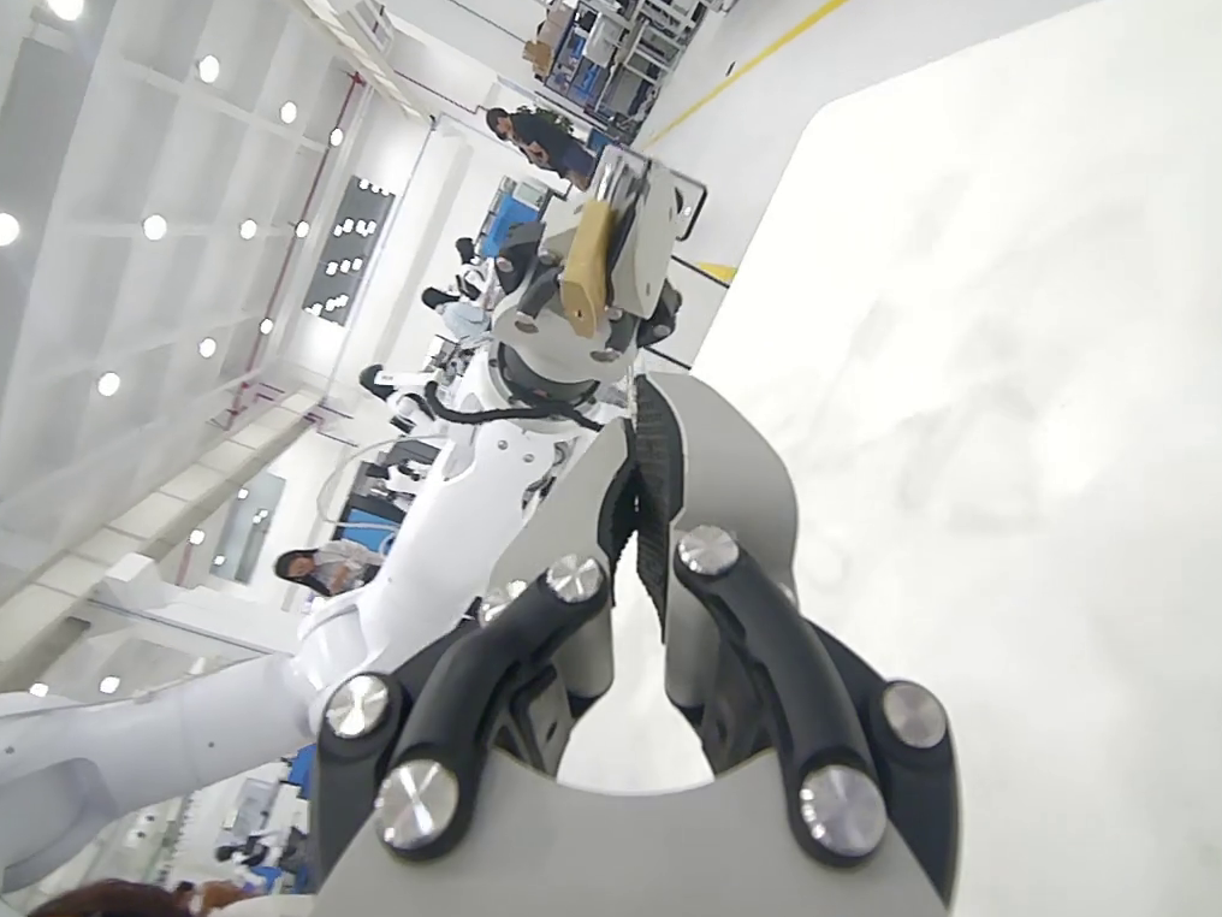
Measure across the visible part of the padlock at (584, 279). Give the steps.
Actual span ≈ 5.0 cm
Edge pixels: (580, 335), (592, 197)
Apparent span = √((592 − 580)² + (335 − 197)²) = 139 px
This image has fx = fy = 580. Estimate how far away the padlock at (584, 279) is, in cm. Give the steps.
Depth = focal length × actual span / apparent span = 580 × 5.0 / 139 = 20.9 cm
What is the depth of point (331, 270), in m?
6.12
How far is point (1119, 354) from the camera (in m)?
0.22
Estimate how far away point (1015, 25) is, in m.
1.44
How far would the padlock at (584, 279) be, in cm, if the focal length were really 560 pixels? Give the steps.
Depth = focal length × actual span / apparent span = 560 × 5.0 / 139 = 20.1 cm
